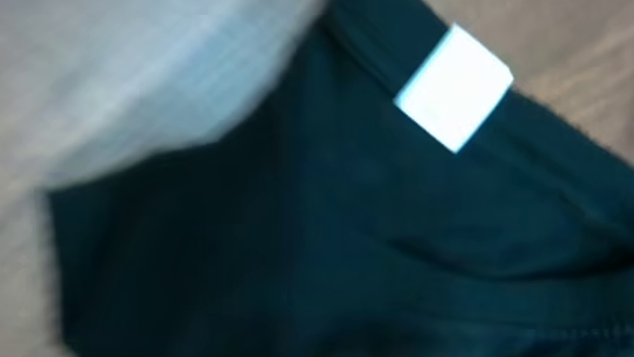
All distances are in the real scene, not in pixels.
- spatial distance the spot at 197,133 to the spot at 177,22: 5.2 centimetres.
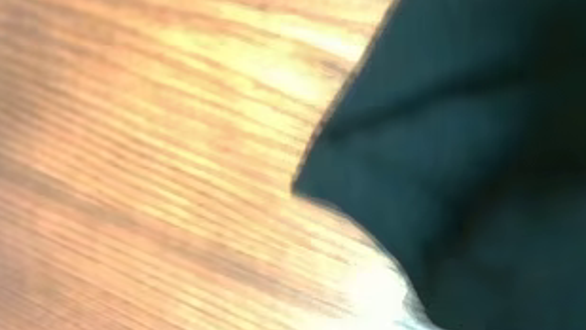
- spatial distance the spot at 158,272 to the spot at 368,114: 9.4 centimetres.
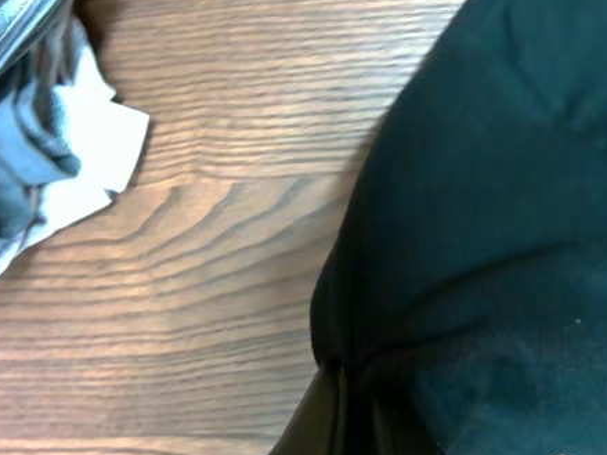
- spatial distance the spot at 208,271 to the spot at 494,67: 16.2 centimetres.
